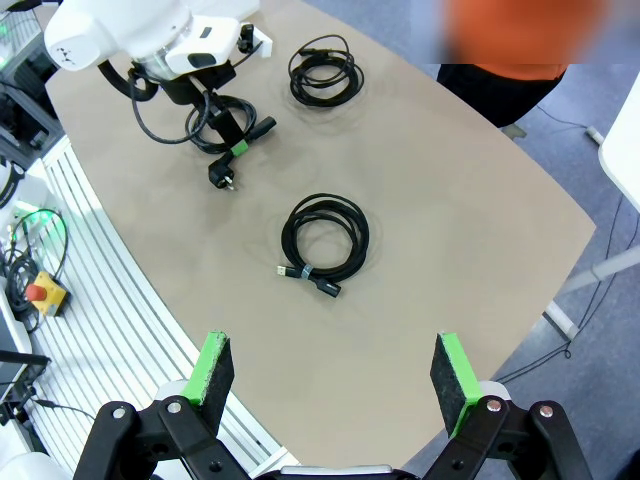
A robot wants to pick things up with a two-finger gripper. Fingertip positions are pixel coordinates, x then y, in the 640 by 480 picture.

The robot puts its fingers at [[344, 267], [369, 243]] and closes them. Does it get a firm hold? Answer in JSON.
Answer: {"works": false, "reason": "too_narrow"}

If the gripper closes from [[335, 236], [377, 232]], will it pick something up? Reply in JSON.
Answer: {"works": true}

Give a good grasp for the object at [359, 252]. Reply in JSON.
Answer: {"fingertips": [[341, 239], [374, 230]]}

